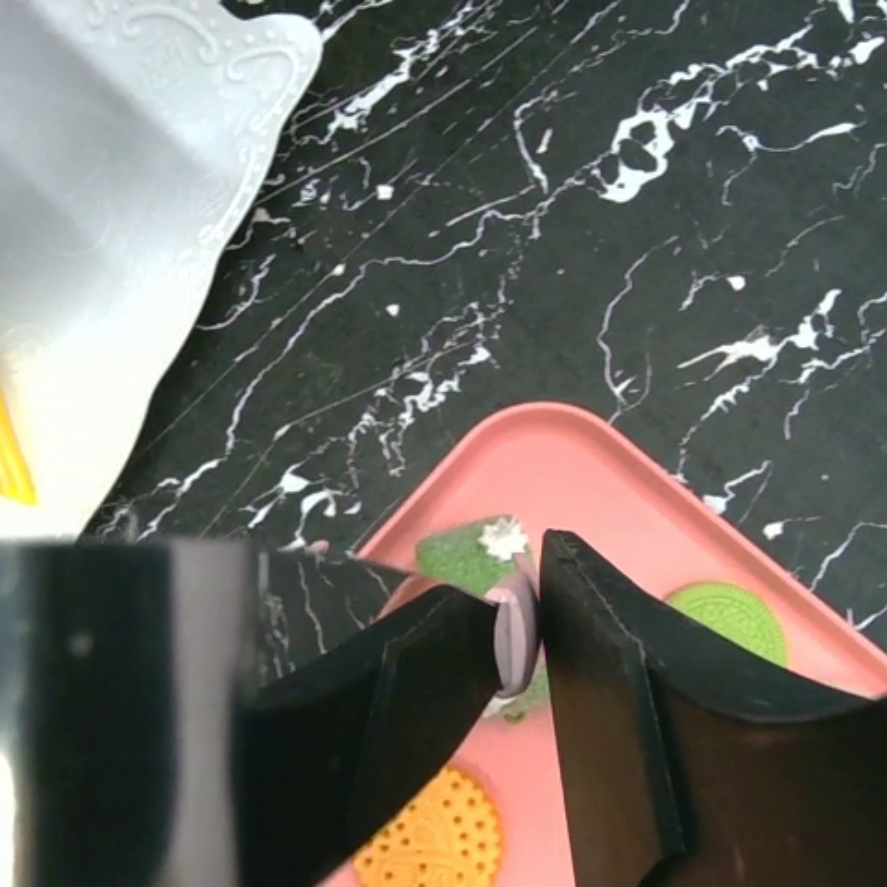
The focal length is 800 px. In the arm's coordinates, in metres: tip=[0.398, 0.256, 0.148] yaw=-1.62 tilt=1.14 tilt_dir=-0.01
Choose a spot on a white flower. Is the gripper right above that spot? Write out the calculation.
White flower: at (501, 536)
Where the gripper would land: (437, 589)
Error right in the picture ≈ 0.018 m
Error up in the picture ≈ 0.015 m
Picture right, in the arm's axes = (cos(yaw), sin(yaw)) = (cos(-1.62), sin(-1.62)) = (-0.049, -0.999)
Picture up, in the arm's axes = (-sin(yaw), cos(yaw)) = (0.999, -0.049)
Move = error right · picture right + error up · picture up = 0.018 · (-0.049, -0.999) + 0.015 · (0.999, -0.049) = (0.014, -0.019) m
Target = tip + move = (0.398, 0.256) + (0.014, -0.019) = (0.412, 0.237) m
Length of the move = √(0.014² + (-0.019)²) = 0.024 m
Lined up (within 0.02 m)? 0.024 ≥ 0.02, so no
